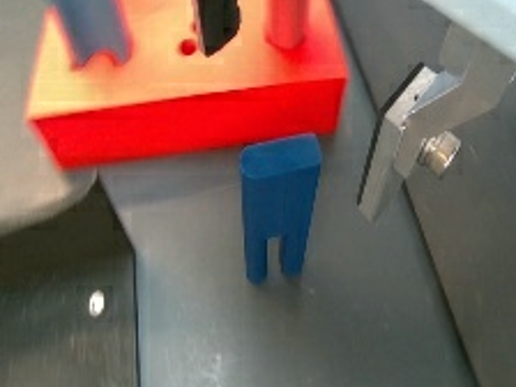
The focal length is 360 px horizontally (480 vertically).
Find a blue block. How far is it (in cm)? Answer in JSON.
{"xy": [279, 178], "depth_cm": 17.2}
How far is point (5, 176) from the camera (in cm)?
28.1
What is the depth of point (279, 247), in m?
0.241
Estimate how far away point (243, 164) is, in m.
0.171
